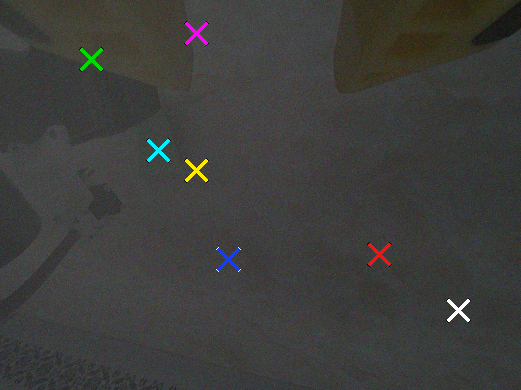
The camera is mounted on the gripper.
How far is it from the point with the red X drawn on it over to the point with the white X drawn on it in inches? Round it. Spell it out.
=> Four inches
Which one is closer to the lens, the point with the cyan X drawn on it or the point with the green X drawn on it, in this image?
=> The point with the green X drawn on it
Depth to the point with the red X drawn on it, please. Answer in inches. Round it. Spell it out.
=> Thirteen inches
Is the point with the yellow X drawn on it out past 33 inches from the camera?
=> No
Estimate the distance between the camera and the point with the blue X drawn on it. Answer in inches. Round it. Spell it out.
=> Sixteen inches
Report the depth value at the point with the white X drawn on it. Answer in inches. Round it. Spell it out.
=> Thirteen inches
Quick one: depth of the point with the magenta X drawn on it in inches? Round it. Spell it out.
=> Eleven inches
